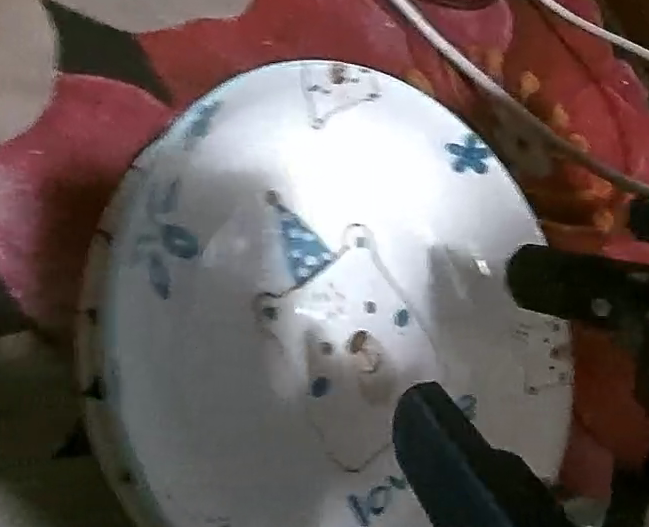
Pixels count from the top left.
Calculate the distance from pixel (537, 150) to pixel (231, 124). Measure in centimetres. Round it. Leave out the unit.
23
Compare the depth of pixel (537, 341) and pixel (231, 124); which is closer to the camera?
pixel (231, 124)
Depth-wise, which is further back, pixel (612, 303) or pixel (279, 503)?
pixel (279, 503)
